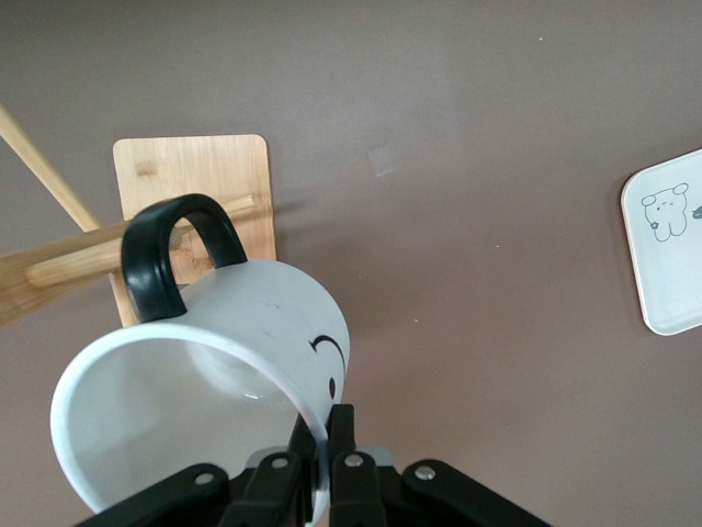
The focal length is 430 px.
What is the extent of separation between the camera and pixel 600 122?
485mm

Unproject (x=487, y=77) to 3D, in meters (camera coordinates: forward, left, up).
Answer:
(0.466, -0.147, 0.210)

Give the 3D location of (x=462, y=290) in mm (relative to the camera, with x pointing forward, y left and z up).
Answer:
(515, -131, -27)

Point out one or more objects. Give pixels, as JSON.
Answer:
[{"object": "cup", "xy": [237, 362]}]

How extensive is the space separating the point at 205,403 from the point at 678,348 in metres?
0.61

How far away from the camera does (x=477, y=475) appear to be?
1.879 ft

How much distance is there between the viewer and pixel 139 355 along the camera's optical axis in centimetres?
17.4

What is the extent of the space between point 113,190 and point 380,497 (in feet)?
1.55

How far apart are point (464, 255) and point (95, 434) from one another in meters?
0.43

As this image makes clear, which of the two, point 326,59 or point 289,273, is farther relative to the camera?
point 326,59

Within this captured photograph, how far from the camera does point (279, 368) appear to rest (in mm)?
127

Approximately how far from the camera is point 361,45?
449mm

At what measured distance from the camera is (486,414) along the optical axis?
1.818 feet

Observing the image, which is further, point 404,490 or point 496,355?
point 496,355

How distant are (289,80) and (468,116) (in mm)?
201

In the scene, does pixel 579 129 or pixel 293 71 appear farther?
pixel 579 129

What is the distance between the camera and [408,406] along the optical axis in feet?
1.78

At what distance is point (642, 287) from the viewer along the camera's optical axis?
529 mm
